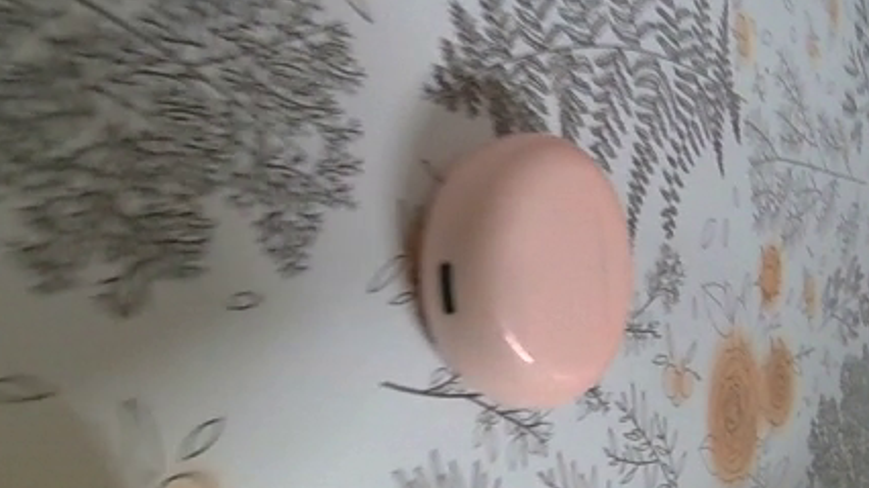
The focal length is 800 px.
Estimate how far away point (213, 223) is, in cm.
11.0
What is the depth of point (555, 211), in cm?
13.5
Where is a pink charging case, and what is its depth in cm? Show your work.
Location: (525, 260)
Endpoints: (525, 135), (525, 405)
Span in pixels = 405 - 135 = 270 px
Physical span: about 4.7 cm
Distance from the camera = focal length * physical span / span in pixels = 800 * 4.7 / 270 = 13.9 cm
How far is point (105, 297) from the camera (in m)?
0.098
